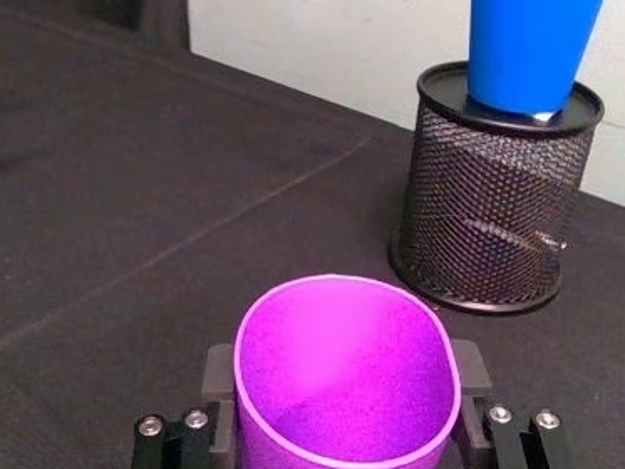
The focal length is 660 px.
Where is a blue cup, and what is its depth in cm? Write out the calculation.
Pixel: (538, 9)
Edge pixels: (471, 7), (596, 16)
Size in the image = √((596 − 471)² + (16 − 7)²) = 125 px
True size ≈ 5.0 cm
Depth = focal length × true size ÷ size in the image = 660 × 5.0 ÷ 125 = 26.4 cm
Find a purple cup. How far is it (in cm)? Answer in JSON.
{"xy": [346, 396], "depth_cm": 17.6}
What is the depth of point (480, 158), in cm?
28.3
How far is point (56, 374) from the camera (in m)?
0.264
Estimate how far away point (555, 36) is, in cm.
26.8
